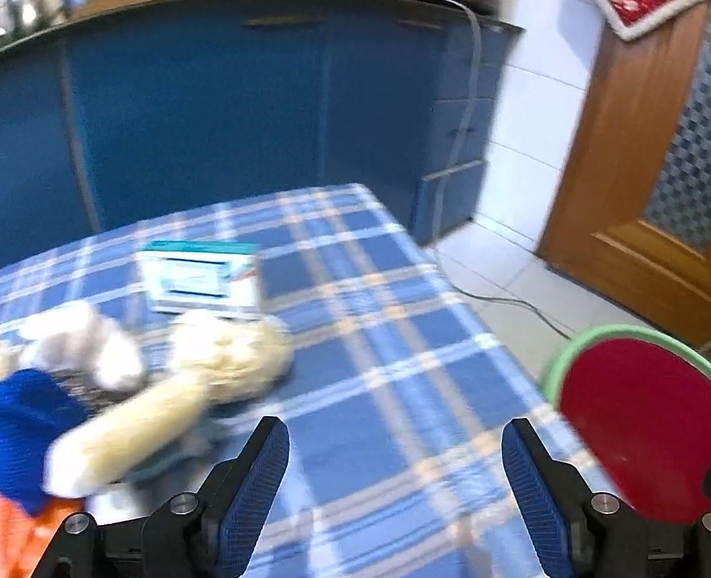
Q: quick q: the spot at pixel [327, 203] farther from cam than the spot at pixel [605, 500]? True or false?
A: True.
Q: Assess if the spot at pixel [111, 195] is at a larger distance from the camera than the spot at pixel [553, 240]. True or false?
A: False.
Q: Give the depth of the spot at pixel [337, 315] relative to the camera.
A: About 27.9 cm.
